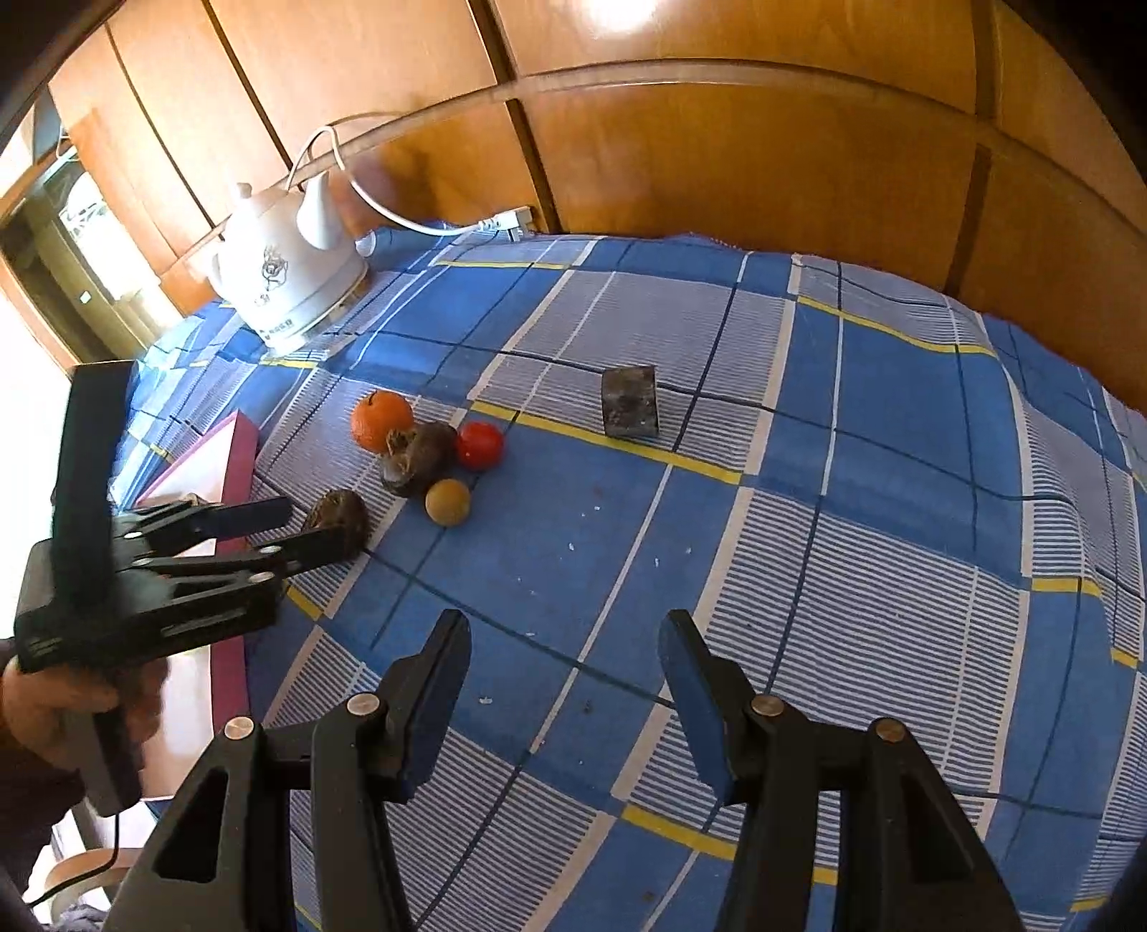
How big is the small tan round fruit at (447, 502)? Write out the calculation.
Real size ≈ 2.4 cm
Edge pixels: (447, 478), (447, 526)
Size in pixels = 526 - 478 = 48 px
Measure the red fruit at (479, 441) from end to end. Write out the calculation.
Real size ≈ 2.6 cm
Edge pixels: (479, 421), (479, 470)
Size in pixels = 470 - 421 = 49 px
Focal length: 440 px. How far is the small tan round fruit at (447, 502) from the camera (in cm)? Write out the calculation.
Depth = focal length · real size / size in pixels = 440 · 2.4 / 48 = 22.0 cm
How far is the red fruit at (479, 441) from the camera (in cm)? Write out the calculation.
Depth = focal length · real size / size in pixels = 440 · 2.6 / 49 = 23.3 cm
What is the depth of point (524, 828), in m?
0.14
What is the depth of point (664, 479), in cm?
21.2
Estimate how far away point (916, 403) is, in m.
0.19
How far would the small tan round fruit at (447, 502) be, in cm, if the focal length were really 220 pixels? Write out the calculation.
Depth = focal length · real size / size in pixels = 220 · 2.4 / 48 = 11.0 cm
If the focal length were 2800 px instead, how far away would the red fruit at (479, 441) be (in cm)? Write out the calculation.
Depth = focal length · real size / size in pixels = 2800 · 2.6 / 49 = 148.6 cm
